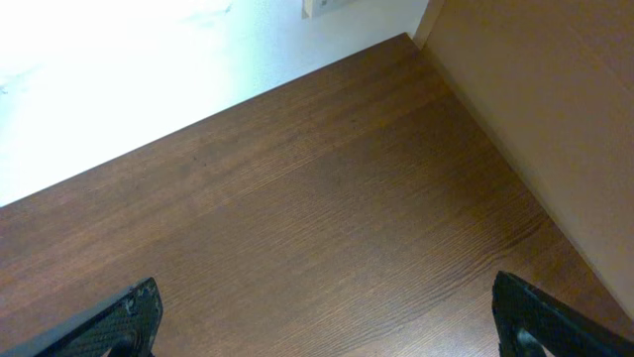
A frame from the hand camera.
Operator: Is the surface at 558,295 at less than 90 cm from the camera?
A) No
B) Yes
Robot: B)
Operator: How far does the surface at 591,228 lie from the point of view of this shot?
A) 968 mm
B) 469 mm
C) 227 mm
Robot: B)
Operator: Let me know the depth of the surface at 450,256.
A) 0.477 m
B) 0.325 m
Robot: A)
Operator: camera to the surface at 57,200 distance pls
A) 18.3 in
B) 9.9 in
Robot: A)
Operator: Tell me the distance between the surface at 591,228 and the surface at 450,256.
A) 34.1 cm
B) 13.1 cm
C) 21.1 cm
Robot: C)
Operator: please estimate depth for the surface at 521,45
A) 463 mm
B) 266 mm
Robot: A)
